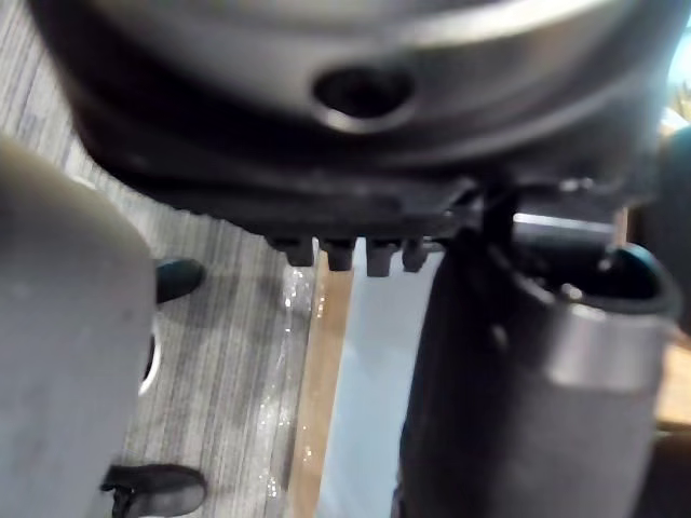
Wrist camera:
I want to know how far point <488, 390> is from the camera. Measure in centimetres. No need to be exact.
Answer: About 5 centimetres.
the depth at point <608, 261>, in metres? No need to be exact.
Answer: About 0.05 metres.
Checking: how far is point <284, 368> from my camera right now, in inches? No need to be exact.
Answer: About 26 inches.
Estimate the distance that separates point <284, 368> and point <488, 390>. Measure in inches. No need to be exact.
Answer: About 26 inches.
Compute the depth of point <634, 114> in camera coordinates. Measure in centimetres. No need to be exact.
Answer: About 5 centimetres.
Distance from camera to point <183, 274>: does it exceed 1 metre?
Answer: No.
